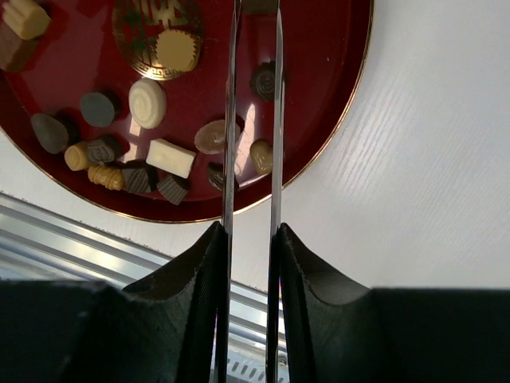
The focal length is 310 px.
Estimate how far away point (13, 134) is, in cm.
25.3
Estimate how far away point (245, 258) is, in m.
0.30
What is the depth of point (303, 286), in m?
0.08
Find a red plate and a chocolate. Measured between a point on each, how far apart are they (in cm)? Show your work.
Red plate: pixel (92, 49), depth ≈ 24.1 cm
Chocolate: pixel (174, 187), depth ≈ 26.1 cm
Gap across the image ≈ 12.2 cm
Depth gap = 26.1 − 24.1 = 2.0 cm
Straight-line distance = √(gap across the image² + depth gap²) = √(12.2² + 2.0²) = 12.4 cm
